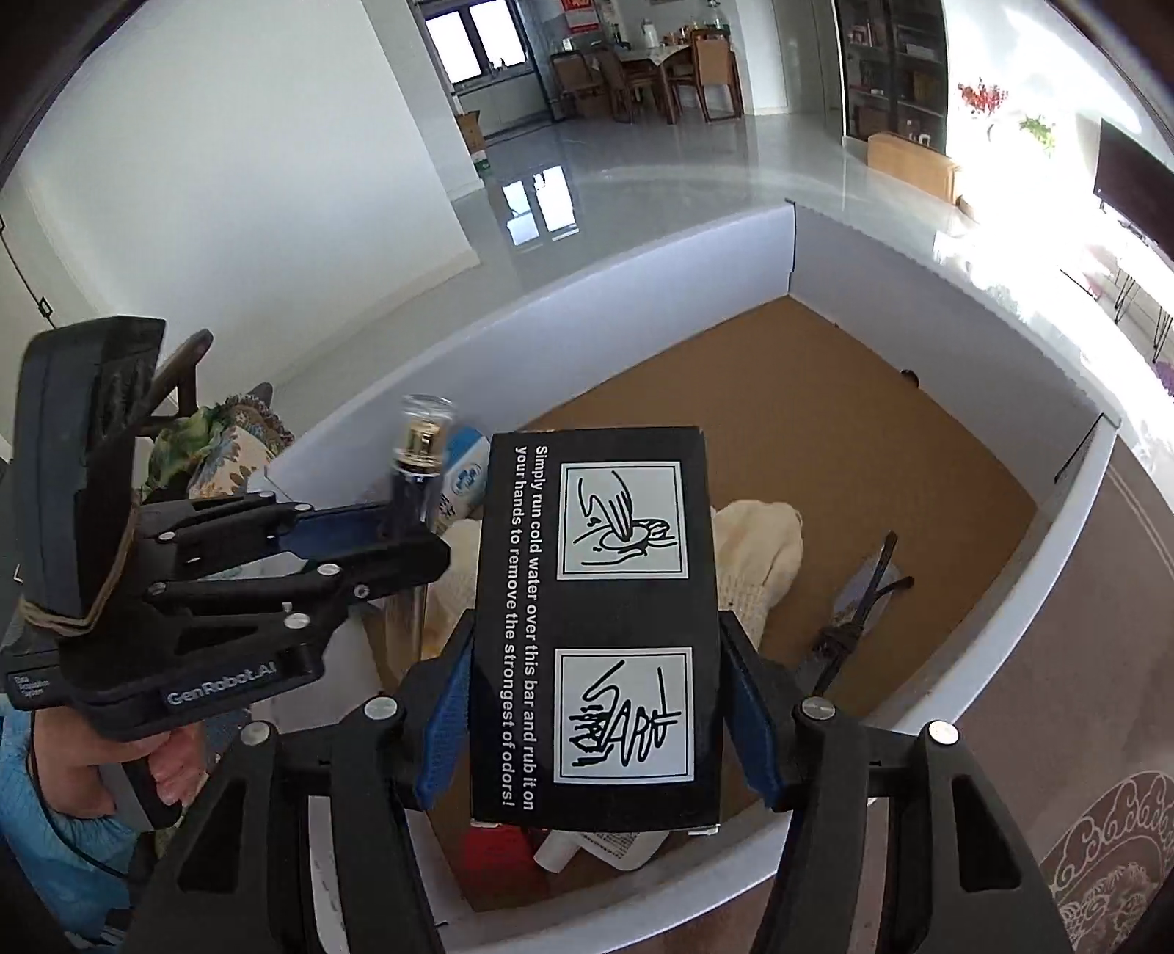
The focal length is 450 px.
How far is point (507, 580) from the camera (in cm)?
11.3
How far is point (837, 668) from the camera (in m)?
0.20
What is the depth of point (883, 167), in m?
1.67
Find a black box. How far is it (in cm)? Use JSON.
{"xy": [594, 624], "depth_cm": 10.8}
